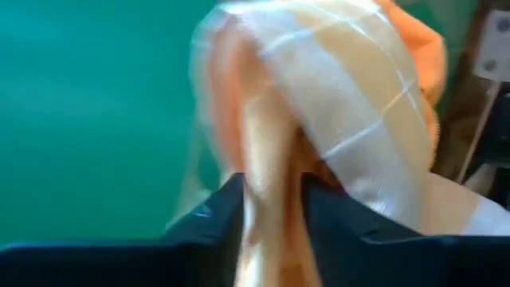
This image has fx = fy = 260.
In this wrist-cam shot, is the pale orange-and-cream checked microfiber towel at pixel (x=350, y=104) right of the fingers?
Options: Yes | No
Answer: Yes
